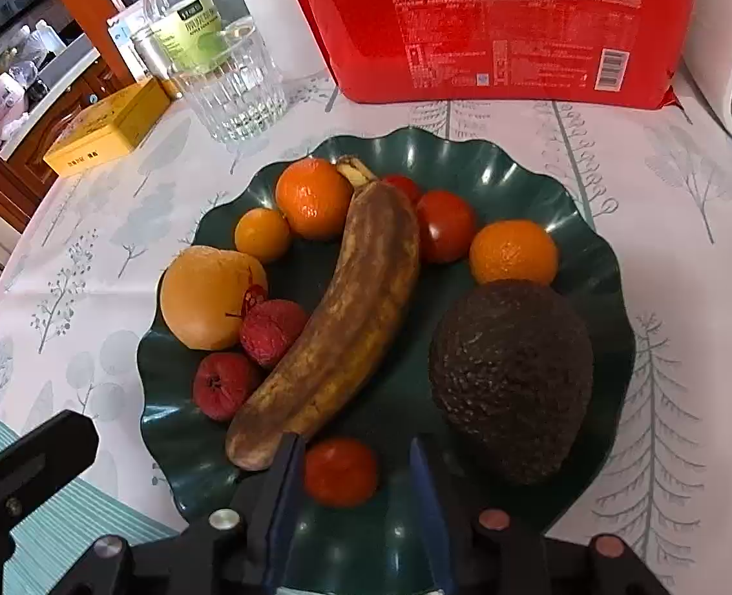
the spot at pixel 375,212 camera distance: 16.8 cm
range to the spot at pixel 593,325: 14.8 cm
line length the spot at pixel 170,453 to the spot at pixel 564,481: 17.2 cm
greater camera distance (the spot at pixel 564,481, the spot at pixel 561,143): the spot at pixel 561,143
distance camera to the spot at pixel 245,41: 25.1 cm
